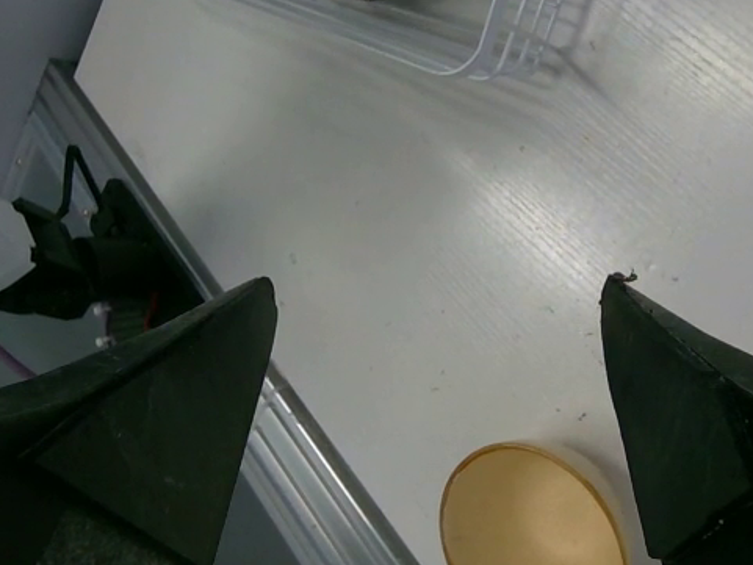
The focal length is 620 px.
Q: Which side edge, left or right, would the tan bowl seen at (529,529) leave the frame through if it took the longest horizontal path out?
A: left
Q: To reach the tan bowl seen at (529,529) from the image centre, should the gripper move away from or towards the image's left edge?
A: away from
